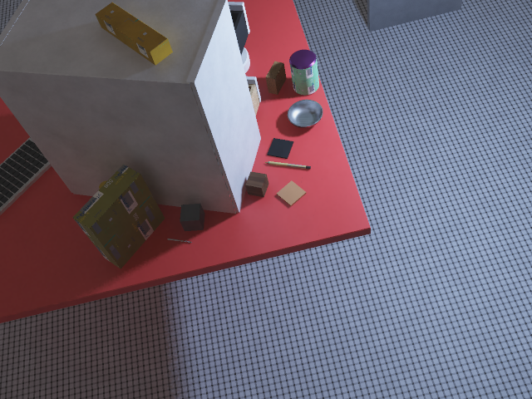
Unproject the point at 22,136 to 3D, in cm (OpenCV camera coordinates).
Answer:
(-71.5, -18.5, 177.6)

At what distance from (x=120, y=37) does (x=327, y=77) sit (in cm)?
164.6

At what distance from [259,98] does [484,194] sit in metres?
1.08

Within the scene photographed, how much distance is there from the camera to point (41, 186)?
166.0cm

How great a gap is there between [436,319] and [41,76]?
1.48 metres

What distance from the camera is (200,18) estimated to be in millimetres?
1232

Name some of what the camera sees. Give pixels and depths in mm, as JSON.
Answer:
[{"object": "can", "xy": [304, 71], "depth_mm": 1620}, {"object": "tile", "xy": [291, 193], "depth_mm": 1520}]

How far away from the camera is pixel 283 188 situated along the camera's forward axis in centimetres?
153.1

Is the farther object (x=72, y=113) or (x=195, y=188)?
(x=195, y=188)

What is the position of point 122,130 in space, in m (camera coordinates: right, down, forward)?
(-0.313, -0.151, 1.316)

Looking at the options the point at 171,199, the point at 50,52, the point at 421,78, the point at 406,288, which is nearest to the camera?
the point at 50,52

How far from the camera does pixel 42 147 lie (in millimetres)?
1457

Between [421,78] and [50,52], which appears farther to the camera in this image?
[421,78]

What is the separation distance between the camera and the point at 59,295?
4.800ft

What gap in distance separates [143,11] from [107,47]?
0.12 metres

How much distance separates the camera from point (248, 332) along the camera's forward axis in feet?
6.99

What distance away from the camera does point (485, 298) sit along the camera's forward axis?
206.9cm

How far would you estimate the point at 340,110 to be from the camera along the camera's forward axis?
2625 mm
